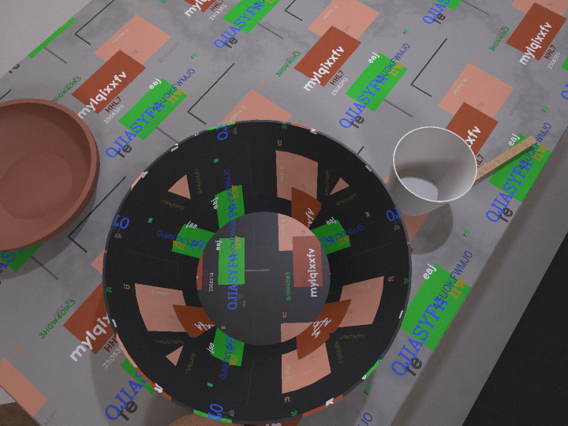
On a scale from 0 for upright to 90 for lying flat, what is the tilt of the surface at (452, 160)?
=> 9 degrees
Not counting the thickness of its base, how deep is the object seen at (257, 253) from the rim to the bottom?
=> 86 millimetres
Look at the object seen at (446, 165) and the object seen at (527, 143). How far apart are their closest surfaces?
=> 26 millimetres
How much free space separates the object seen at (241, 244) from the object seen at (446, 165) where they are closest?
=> 32 millimetres
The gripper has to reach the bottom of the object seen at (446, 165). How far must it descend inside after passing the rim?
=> 63 millimetres
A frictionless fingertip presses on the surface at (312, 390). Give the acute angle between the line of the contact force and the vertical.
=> 62 degrees
